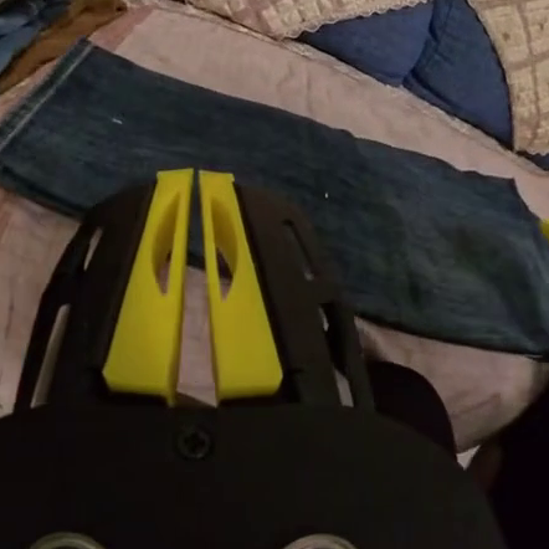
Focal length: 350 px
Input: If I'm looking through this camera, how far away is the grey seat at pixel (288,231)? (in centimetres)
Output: Grey seat not found
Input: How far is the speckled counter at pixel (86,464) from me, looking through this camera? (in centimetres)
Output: Not found
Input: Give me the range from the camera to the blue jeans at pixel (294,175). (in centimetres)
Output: 65.4 cm
